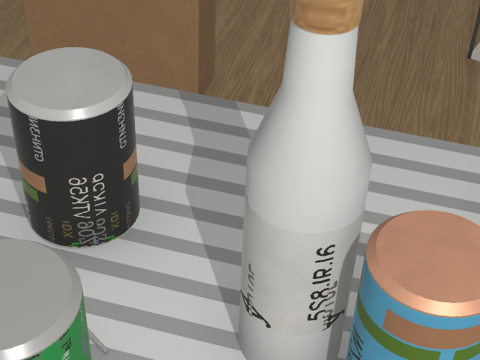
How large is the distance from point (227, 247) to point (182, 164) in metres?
0.089

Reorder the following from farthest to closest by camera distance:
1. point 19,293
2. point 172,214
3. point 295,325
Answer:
point 172,214 > point 295,325 > point 19,293

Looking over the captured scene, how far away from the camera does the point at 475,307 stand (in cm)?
36.2

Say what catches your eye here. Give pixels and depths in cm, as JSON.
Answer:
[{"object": "can", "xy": [76, 145], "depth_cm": 48.7}]

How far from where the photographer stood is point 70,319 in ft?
1.202

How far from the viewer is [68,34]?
2022 mm

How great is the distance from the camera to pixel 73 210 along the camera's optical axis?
0.519 m

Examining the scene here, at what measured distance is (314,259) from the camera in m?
0.411

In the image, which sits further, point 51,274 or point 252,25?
point 252,25

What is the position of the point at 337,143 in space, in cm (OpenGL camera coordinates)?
(4.3, 1.6, -37.7)

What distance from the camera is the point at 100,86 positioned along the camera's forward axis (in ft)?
1.619

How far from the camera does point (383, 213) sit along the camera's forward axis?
22.90 inches

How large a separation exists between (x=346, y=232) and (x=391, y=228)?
0.077 feet

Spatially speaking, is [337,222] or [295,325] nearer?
[337,222]

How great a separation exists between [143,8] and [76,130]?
1.486 m

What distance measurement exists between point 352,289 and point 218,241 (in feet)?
0.305

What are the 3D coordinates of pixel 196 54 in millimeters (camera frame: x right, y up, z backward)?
(-99, 290, -1956)

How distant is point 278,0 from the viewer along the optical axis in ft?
8.044
